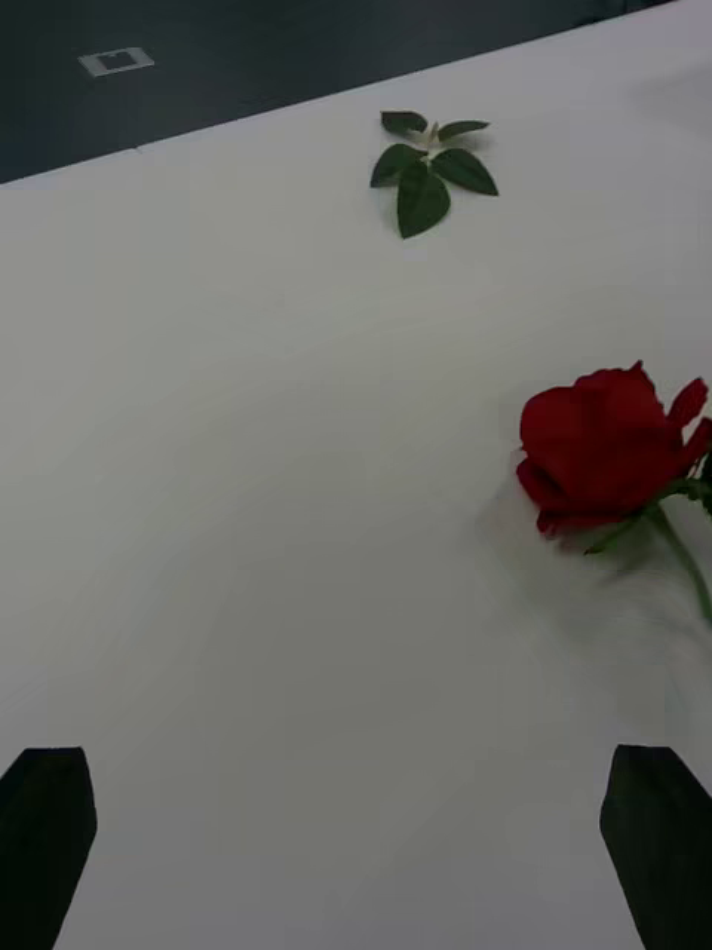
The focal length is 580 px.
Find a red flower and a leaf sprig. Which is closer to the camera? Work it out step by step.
Red flower: pixel (601, 447), depth ≈ 24.3 cm
Leaf sprig: pixel (423, 196), depth ≈ 41.4 cm
Depths: 24.3 < 41.4
Answer: red flower
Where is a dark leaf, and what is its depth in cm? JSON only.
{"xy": [393, 159], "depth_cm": 43.7}
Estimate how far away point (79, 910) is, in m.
0.19
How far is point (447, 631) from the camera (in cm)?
25.2
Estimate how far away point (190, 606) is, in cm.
25.0
